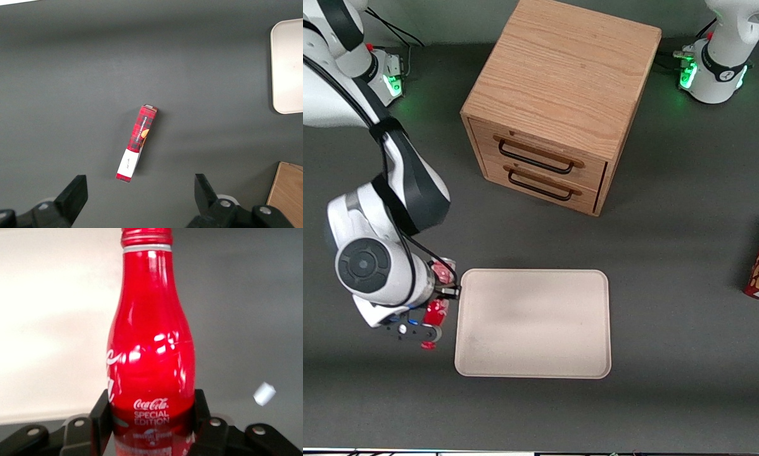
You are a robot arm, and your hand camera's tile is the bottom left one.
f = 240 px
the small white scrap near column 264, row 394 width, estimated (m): 0.034
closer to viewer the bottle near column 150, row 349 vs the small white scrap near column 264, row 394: bottle
